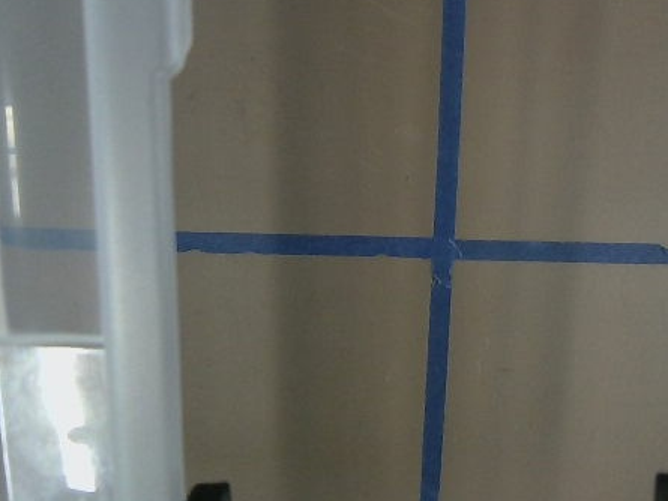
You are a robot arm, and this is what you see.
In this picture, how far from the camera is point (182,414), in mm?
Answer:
Approximately 354 mm.
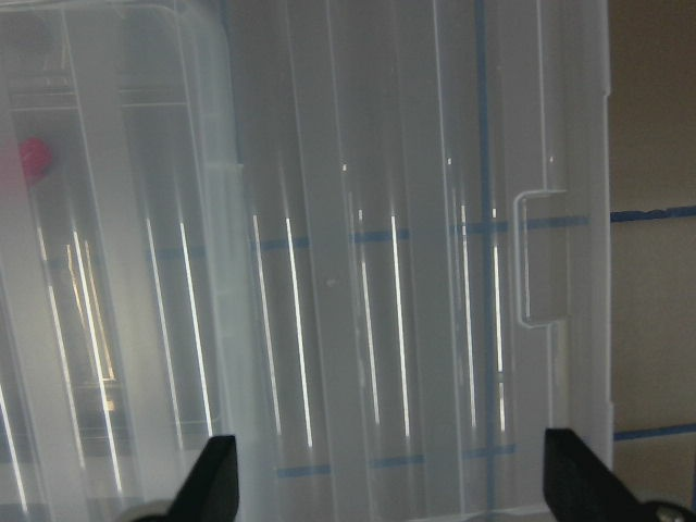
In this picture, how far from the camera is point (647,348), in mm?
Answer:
Approximately 533 mm.
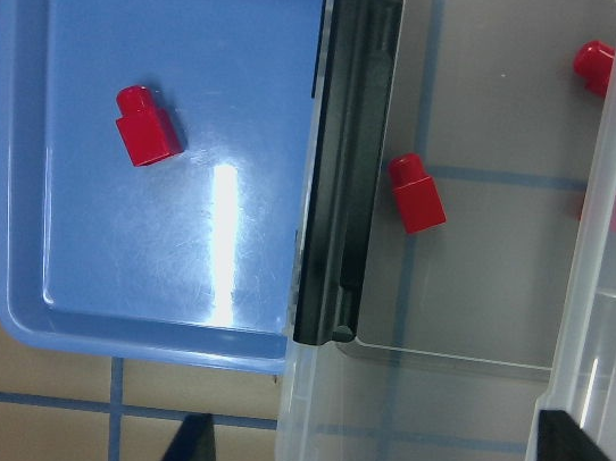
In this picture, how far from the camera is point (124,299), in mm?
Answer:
Approximately 450 mm.
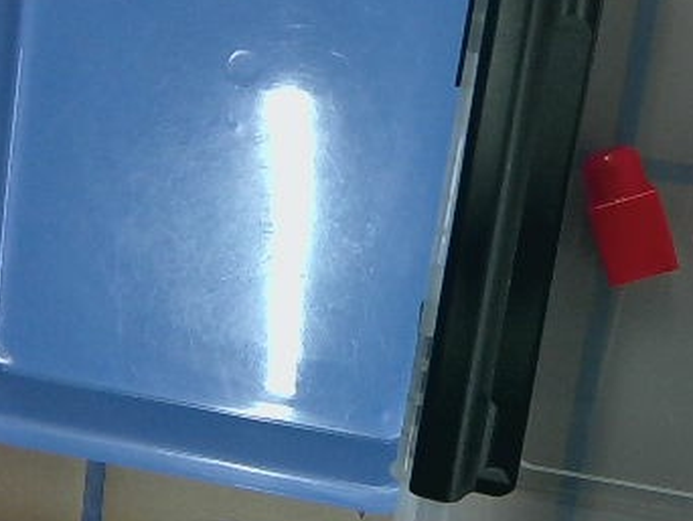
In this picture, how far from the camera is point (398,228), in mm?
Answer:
Approximately 451 mm.
